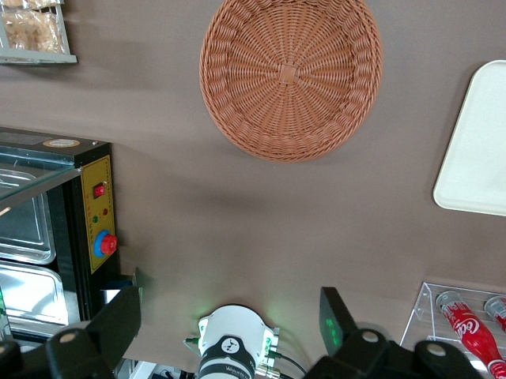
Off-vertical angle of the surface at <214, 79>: 28°
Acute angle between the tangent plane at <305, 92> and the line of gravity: 89°
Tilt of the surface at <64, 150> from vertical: 2°
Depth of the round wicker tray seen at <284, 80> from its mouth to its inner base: 48 mm
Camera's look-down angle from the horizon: 68°
